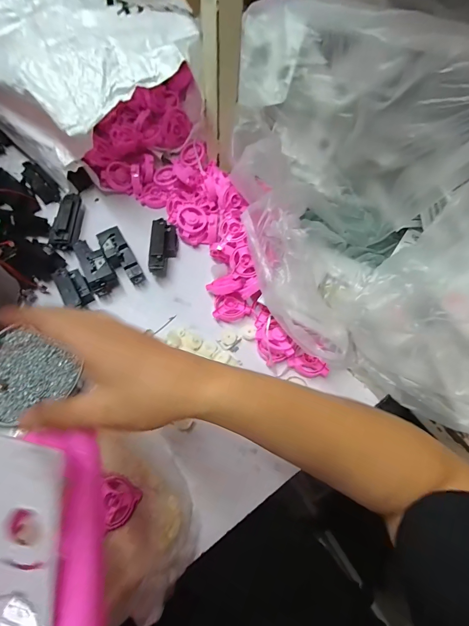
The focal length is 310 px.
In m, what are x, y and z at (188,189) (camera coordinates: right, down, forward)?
(-0.081, -0.217, 0.546)

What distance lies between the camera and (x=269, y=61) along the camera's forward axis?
0.492 m

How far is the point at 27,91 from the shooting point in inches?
16.87

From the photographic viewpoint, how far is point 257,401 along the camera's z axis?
8.91 inches

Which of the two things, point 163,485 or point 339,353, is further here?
point 339,353

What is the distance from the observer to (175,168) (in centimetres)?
52.9

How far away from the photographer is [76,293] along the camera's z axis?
44.5 cm

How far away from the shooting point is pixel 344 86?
466 millimetres

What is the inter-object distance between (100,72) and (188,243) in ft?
0.865

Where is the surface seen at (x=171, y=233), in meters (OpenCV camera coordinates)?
(-0.103, -0.131, 0.510)

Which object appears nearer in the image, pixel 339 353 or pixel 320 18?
pixel 339 353

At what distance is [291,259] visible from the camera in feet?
1.241

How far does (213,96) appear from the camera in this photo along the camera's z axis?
44.7 centimetres

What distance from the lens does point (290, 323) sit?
385 mm

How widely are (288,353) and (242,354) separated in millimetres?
67

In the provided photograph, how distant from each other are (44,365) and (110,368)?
0.281 meters

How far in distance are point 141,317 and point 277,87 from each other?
1.350ft

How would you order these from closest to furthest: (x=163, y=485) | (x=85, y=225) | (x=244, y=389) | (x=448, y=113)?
(x=244, y=389) < (x=163, y=485) < (x=448, y=113) < (x=85, y=225)

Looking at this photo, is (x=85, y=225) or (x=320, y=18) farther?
(x=85, y=225)

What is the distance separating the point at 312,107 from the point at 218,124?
0.509 ft

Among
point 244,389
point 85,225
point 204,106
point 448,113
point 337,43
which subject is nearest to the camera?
point 244,389

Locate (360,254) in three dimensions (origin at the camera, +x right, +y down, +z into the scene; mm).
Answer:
(200, -93, 493)

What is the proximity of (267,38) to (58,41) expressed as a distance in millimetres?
309
